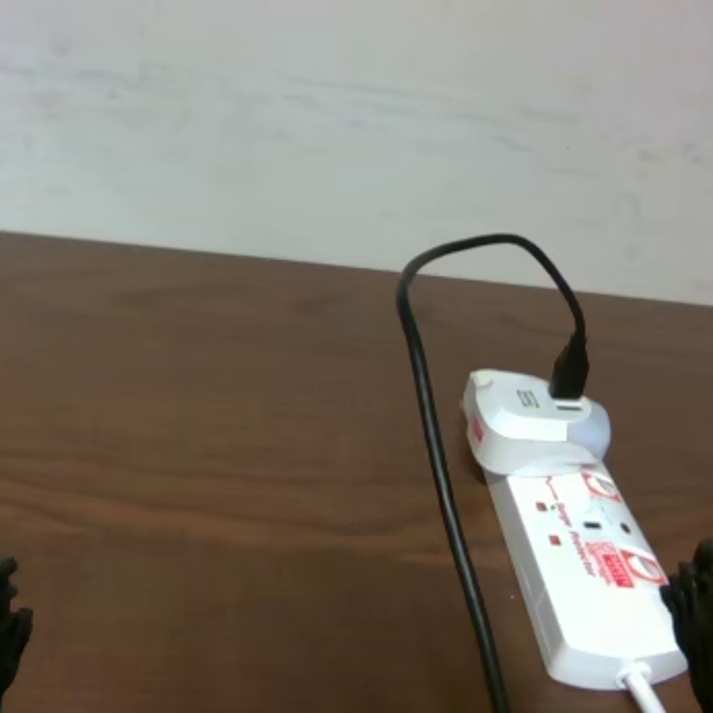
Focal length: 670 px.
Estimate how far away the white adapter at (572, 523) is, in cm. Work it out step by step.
Real size ≈ 15.7 cm
Edges: (522, 376), (627, 686)
Apparent size = √((627 − 522)² + (686 − 376)²) = 327 px
Distance from the camera = focal length × real size ÷ apparent size = 670 × 15.7 ÷ 327 = 32.2 cm
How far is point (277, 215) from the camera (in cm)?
60.5
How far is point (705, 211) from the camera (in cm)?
61.4
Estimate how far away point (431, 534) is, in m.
0.34
